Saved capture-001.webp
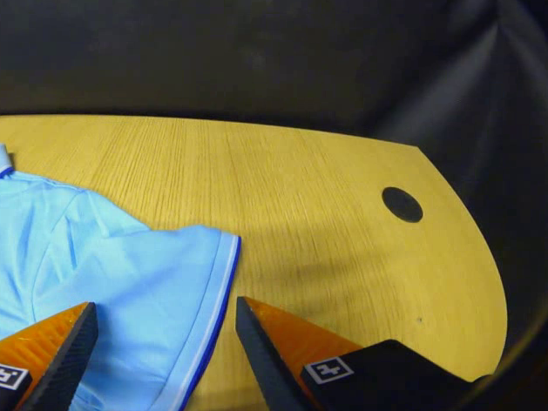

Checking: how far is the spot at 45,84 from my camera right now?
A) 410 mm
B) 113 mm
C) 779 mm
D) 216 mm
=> D)
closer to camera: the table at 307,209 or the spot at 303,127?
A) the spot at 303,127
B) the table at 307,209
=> B)
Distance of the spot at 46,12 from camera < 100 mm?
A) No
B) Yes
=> A)
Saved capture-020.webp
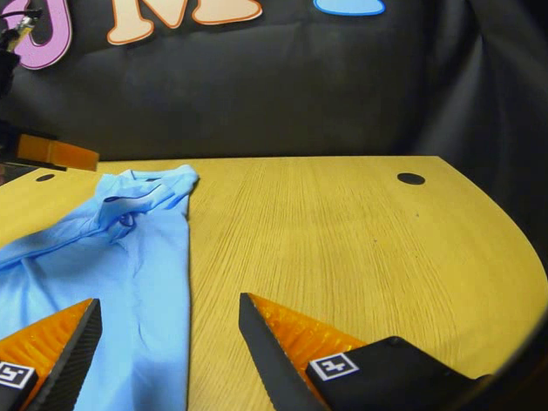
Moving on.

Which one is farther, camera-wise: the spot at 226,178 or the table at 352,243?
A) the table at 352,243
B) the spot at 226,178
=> B)
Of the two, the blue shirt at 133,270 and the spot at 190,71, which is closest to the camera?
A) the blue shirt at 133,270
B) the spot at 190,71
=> A)
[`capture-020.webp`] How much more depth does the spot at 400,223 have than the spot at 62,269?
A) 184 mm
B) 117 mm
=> B)
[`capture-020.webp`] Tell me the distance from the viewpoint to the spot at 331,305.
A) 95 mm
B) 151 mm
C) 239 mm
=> C)
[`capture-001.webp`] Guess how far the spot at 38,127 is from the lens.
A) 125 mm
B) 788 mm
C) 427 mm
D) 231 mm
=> D)
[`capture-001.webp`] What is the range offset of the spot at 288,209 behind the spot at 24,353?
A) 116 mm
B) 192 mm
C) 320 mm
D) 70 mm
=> B)
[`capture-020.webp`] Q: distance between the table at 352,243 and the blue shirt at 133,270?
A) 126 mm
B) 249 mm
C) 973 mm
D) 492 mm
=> B)
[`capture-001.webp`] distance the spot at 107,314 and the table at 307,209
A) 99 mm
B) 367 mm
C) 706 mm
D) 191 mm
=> D)
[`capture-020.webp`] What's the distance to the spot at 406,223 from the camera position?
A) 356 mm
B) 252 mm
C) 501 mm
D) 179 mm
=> A)
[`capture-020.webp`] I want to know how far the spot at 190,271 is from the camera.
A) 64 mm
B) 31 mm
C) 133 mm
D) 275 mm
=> D)
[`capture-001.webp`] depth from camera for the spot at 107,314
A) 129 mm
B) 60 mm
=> A)
